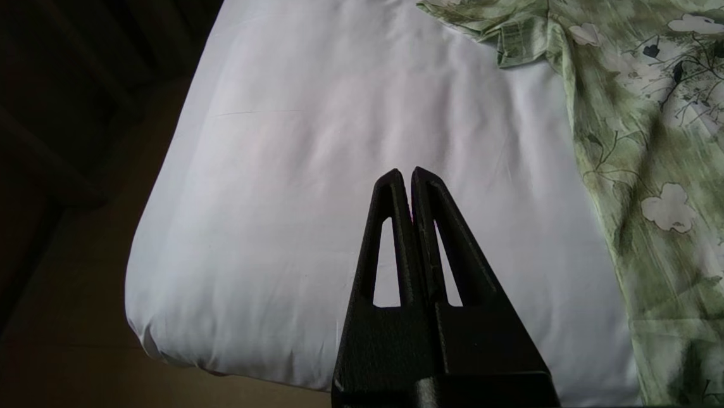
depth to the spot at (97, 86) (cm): 118
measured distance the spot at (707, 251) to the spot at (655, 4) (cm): 31
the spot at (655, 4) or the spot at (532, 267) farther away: spot at (655, 4)
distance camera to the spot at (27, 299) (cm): 102
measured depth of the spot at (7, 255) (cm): 96
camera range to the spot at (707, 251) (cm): 32
